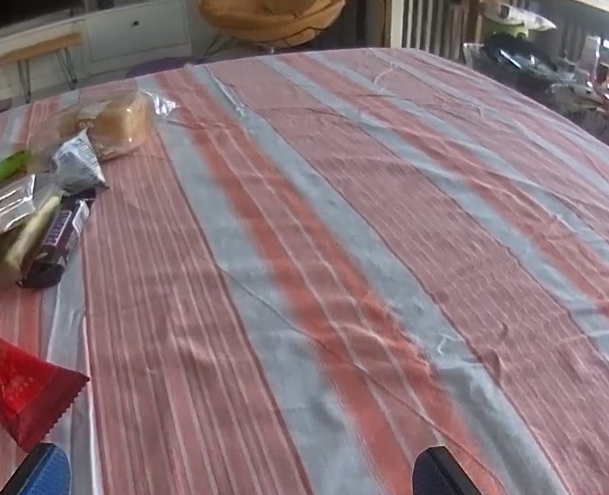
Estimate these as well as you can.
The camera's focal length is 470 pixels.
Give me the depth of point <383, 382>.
Looks like 0.219 m.
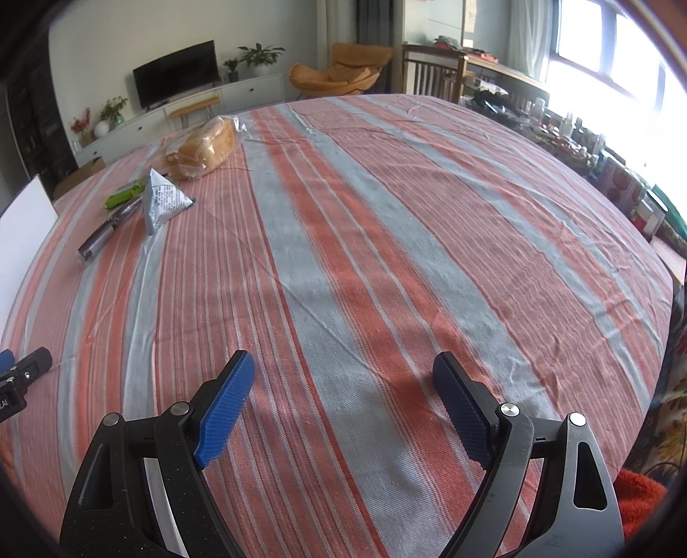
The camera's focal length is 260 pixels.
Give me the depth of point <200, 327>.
Looks like 0.133 m.
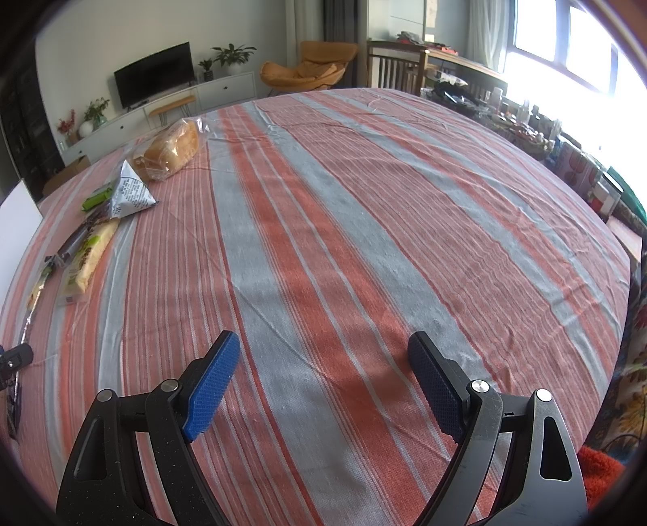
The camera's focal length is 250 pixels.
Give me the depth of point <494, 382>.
Looks like 0.099 m.
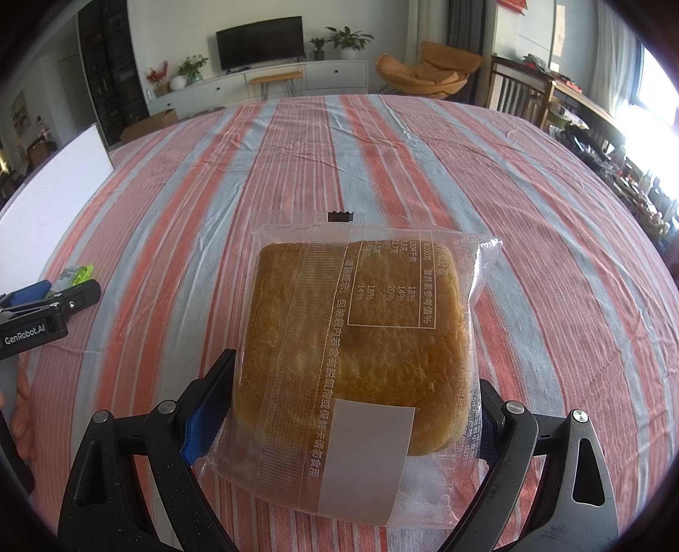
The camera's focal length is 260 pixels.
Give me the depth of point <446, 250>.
Looks like 0.077 m.
